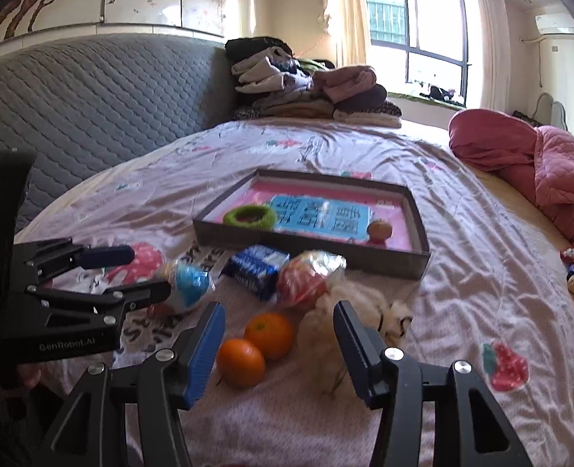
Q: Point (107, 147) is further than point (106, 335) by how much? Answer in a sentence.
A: The gap is 0.557 metres.
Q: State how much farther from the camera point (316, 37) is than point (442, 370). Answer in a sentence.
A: Depth difference is 2.077 metres.
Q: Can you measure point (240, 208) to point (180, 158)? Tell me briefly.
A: Best guess: 0.435 metres.
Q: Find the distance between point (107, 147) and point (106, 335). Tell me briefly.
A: approx 0.848 metres
